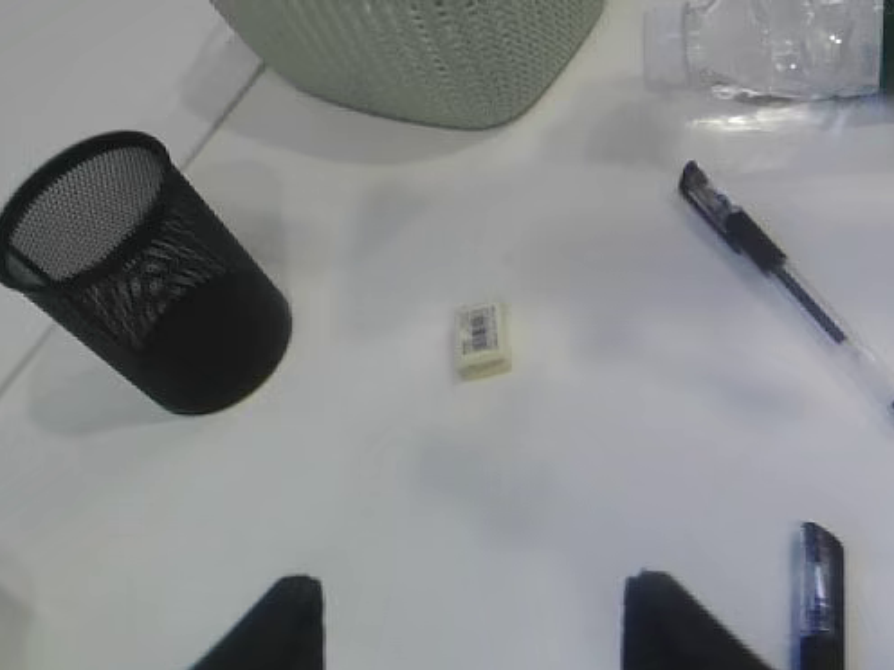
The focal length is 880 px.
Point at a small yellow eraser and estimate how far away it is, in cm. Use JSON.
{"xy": [483, 325], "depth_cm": 37.5}
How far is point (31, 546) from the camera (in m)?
0.41
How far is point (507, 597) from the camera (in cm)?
32.2
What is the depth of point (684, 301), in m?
0.36
